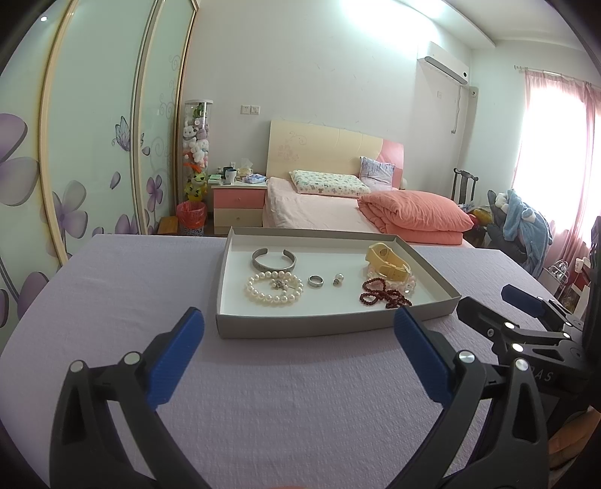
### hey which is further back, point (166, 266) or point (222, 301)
point (166, 266)

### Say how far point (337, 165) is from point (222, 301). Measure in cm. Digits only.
217

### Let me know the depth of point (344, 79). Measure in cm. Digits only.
185

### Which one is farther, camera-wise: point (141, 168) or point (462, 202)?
point (462, 202)

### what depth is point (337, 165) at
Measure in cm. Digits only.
219

